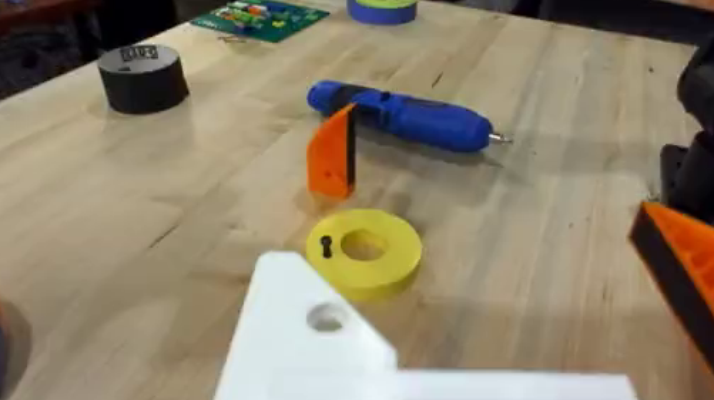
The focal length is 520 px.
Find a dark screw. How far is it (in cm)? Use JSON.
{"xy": [325, 245], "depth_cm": 38.3}
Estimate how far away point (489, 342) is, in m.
0.351
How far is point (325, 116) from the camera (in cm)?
59.5
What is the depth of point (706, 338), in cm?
16.1
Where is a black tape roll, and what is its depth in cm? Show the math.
Location: (141, 77)
Opposite edges: (104, 88), (181, 69)
Span in pixels = √((181 − 104)² + (88 − 69)²) = 79 px
Actual span ≈ 8.3 cm
Distance from the camera = focal length × actual span / span in pixels = 520 × 8.3 / 79 = 54.6 cm
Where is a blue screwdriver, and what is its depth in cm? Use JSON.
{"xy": [405, 114], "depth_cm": 53.5}
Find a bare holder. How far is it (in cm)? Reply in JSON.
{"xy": [305, 342], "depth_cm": 12.3}
